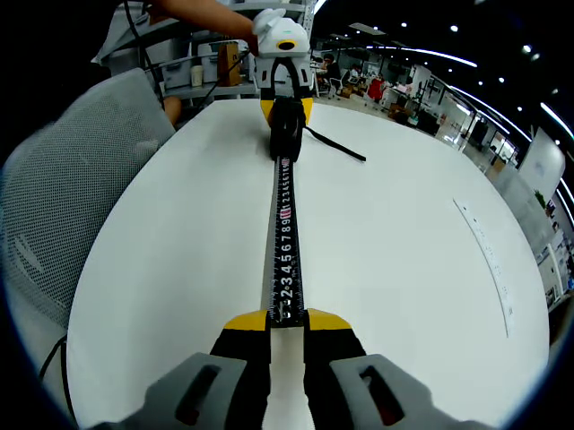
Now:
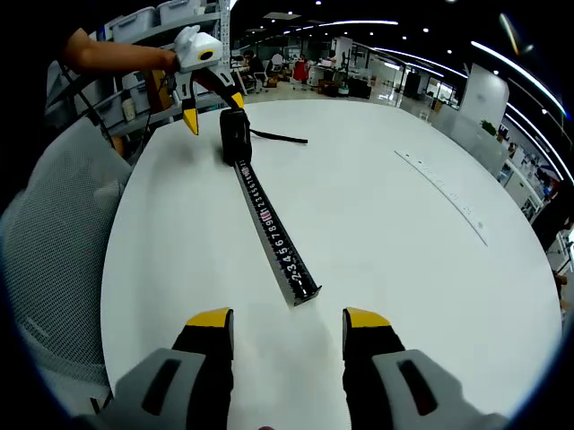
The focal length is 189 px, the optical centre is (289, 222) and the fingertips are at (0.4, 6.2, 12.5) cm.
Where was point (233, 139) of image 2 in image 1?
[281, 129]
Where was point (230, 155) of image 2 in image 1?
[277, 147]
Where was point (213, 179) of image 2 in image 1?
[251, 166]
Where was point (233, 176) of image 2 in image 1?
[272, 166]
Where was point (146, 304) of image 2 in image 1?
[133, 271]
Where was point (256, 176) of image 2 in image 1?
[293, 173]
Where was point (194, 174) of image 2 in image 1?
[234, 155]
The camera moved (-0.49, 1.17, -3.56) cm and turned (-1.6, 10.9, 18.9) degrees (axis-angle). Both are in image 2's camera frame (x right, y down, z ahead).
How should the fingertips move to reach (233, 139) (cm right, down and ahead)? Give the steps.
In image 1: (281, 129)
Lens distortion: too large to triangulate
Estimated depth ≈ 26.8 cm
Right of the camera ≈ -8.7 cm
Down from the camera ≈ -13.0 cm
Offset = (right, down, depth) − fingertips = (-8.7, -13.0, 26.8) − (0.4, 6.2, 12.5) = (-9.1, -19.2, 14.3) cm
If I closed now, would that point be between the fingertips? no
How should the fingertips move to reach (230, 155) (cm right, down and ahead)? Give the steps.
In image 1: (277, 147)
Lens distortion: too large to triangulate
Estimated depth ≈ 28.6 cm
Right of the camera ≈ -9.5 cm
Down from the camera ≈ -10.9 cm
Offset = (right, down, depth) − fingertips = (-9.5, -10.9, 28.6) − (0.4, 6.2, 12.5) = (-9.9, -17.1, 16.1) cm
If I closed now, would that point be between the fingertips? no
